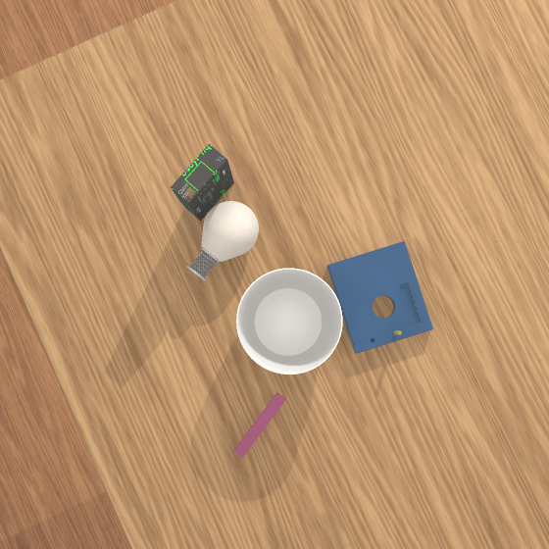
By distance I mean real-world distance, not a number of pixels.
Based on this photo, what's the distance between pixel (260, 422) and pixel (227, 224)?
approximately 8.3in
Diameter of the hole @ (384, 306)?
approximately 1.0in
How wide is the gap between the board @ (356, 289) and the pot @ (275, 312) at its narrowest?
approximately 0.5in
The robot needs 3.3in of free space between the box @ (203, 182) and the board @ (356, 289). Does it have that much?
yes
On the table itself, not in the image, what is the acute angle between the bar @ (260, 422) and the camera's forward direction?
approximately 39 degrees
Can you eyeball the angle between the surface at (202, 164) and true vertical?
approximately 90 degrees
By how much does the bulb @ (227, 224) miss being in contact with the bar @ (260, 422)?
approximately 5.5in
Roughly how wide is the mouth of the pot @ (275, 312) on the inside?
approximately 3.9in
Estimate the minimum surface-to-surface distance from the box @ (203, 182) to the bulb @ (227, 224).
approximately 0.2in
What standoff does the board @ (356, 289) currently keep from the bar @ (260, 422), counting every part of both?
approximately 3.5in
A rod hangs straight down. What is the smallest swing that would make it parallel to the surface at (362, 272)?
approximately 90 degrees
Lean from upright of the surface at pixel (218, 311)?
approximately 90 degrees
